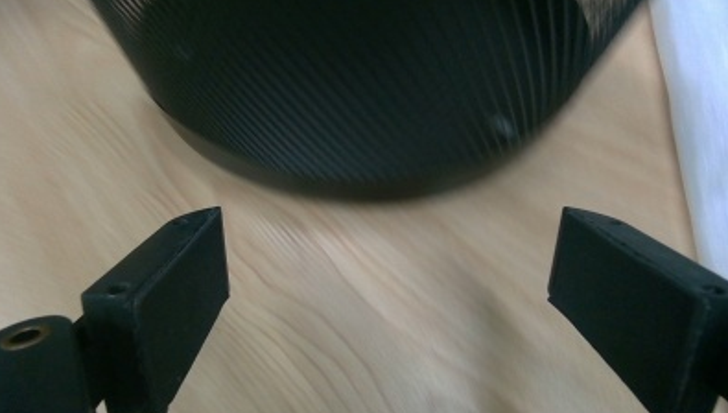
Between the spot at (21, 365) and the spot at (498, 196), the more distant from the lens is the spot at (498, 196).
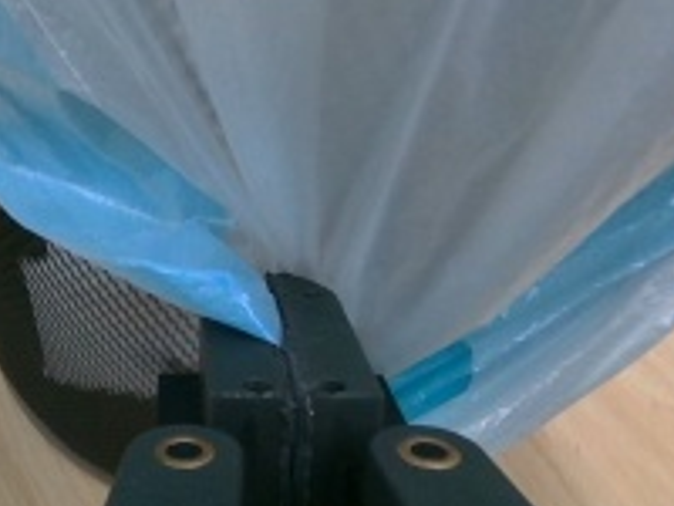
Between the spot at (621, 382) and the spot at (89, 500), the more distant from the lens is the spot at (621, 382).
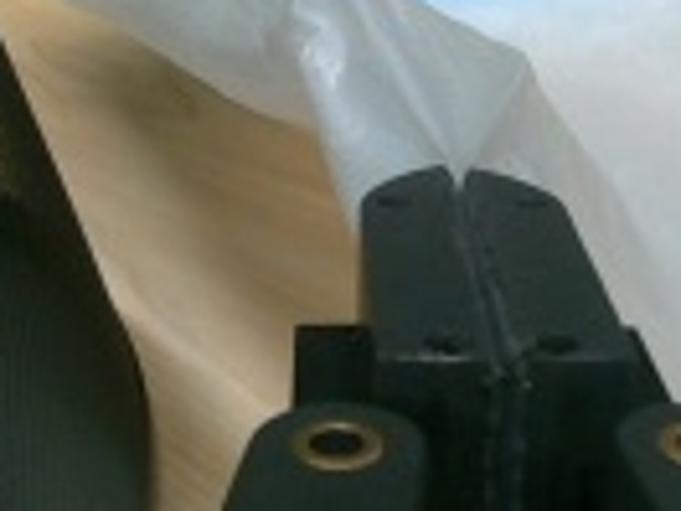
Between the spot at (410, 296) and the spot at (208, 492), the more distant from the lens is the spot at (208, 492).
